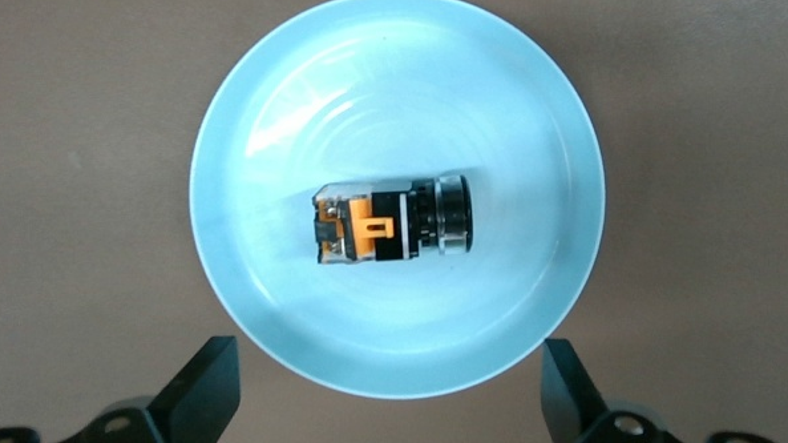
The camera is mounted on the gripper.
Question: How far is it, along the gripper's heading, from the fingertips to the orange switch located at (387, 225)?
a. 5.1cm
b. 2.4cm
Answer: a

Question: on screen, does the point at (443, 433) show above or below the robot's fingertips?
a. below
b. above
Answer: a

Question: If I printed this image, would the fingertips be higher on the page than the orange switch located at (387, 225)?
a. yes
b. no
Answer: b

